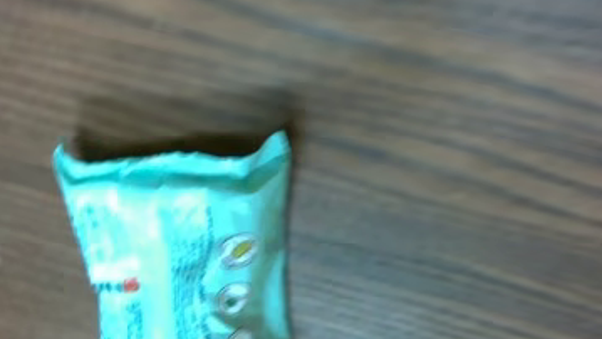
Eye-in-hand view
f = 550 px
* **camera-to-spot at pixel (420, 203) distance:** 17.7 centimeters
* **estimated depth of the spot at pixel (213, 14):** 16.8 centimeters
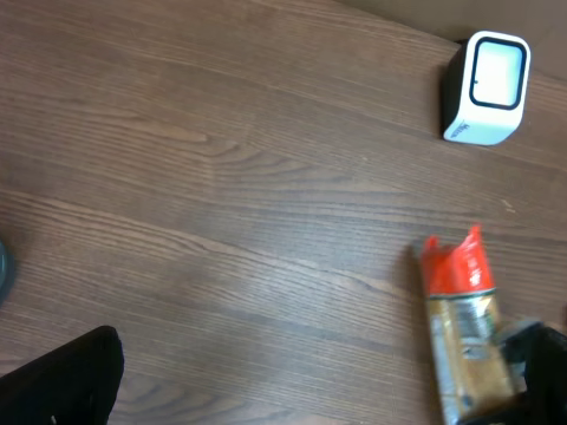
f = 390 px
* **camera-to-spot at pixel (150, 353) distance:** 41.7 centimeters
* **estimated depth of the spot at pixel (358, 282):** 45.6 centimeters
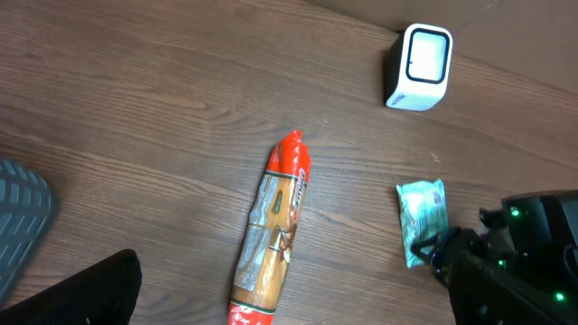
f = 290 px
* **camera-to-spot at pixel (517, 71) distance:** 60.4 centimeters
* **estimated depth of the spot at pixel (195, 216):** 42.6 centimeters
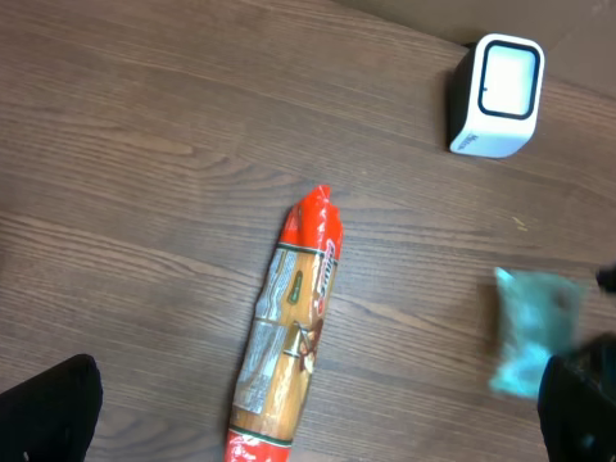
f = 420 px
* **camera-to-spot at pixel (326, 291) distance:** 41.6 centimeters
* **estimated depth of the spot at pixel (177, 424):** 40.4 centimeters
